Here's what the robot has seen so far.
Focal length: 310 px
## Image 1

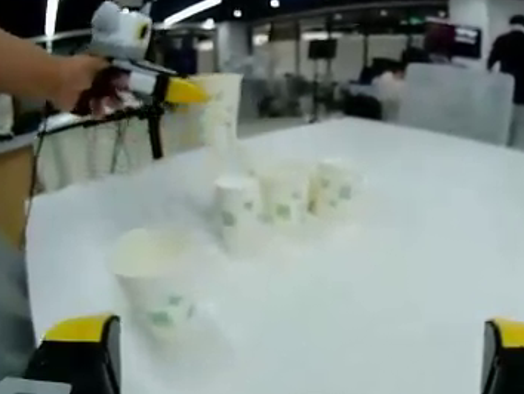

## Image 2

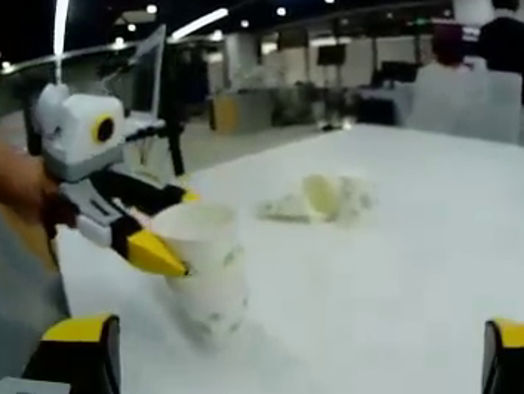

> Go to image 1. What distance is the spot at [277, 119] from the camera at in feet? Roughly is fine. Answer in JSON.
{"result_ft": 17}
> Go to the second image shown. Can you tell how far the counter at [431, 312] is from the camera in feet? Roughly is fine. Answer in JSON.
{"result_ft": 1}
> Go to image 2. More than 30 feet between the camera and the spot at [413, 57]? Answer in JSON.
{"result": false}
